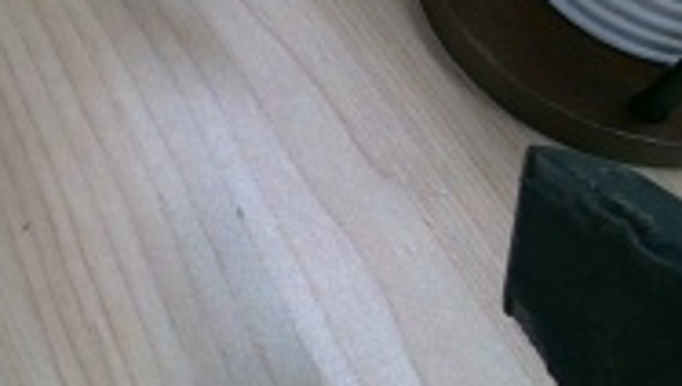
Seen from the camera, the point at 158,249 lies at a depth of 168 millimeters.
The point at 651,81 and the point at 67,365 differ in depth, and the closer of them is the point at 67,365.
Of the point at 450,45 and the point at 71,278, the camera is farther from the point at 450,45.
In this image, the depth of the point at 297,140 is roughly 185 millimeters.
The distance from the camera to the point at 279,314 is 168 millimeters.
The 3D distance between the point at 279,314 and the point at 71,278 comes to 44 millimeters.
